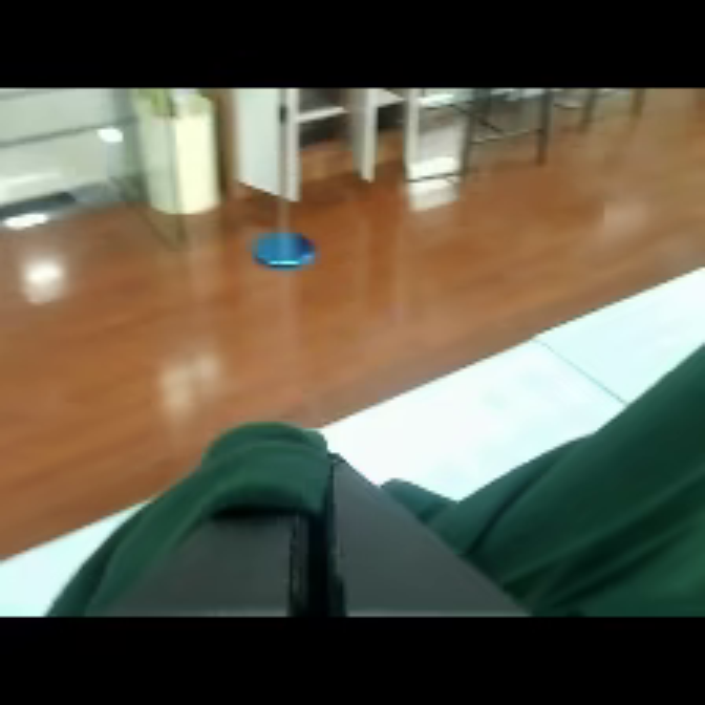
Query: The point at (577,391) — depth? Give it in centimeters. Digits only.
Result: 111.0
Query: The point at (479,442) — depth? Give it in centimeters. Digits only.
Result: 102.3
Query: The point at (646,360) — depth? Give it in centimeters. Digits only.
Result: 117.7
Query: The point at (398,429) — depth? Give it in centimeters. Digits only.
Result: 103.4
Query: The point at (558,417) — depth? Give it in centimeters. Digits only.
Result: 106.6
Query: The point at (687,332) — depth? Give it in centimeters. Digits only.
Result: 123.9
